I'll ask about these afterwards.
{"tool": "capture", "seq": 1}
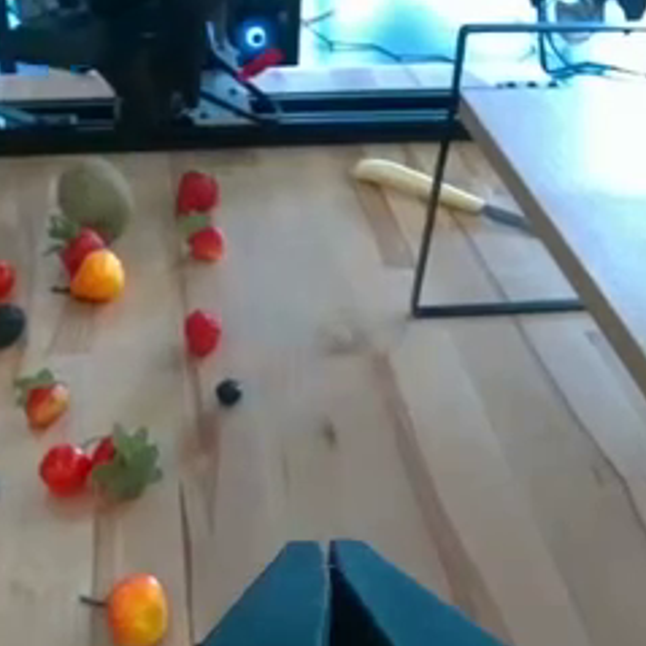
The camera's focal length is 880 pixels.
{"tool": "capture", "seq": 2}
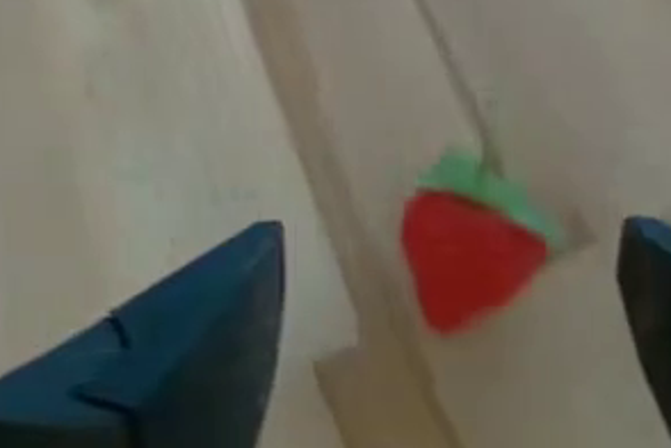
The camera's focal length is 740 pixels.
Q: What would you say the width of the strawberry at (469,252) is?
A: Approx. 1.4 inches
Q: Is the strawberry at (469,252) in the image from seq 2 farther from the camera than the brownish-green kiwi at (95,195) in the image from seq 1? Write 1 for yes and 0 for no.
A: 0
